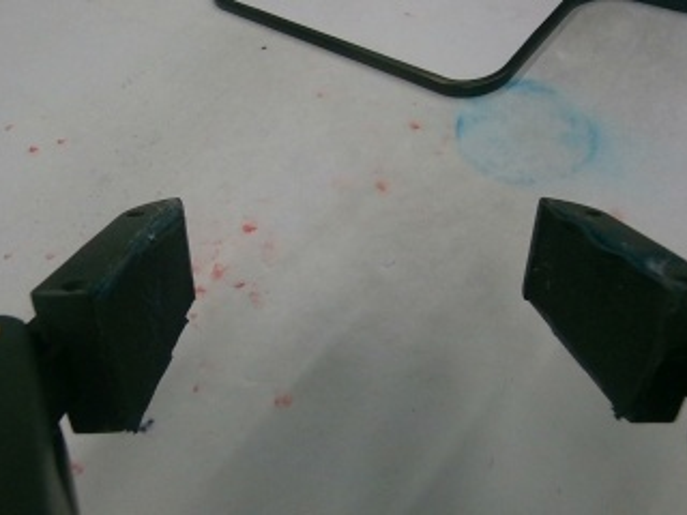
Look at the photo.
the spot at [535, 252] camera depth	100 mm.
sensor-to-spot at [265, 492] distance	112 mm.
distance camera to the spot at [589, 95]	163 mm.
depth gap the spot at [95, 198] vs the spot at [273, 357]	41 mm.
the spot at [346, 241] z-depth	146 mm.
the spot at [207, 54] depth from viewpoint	208 mm.
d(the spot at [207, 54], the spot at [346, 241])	123 mm.
